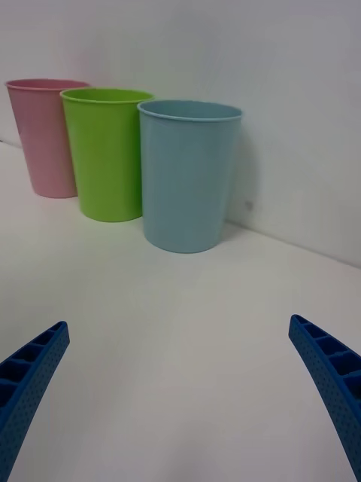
The light blue bin @ (x=187, y=161) less wide than 20 centimetres? Format: JSON
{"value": true}
How long is the light blue bin @ (x=187, y=161) in reality (cm)? Format: JSON
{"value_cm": 26.6}
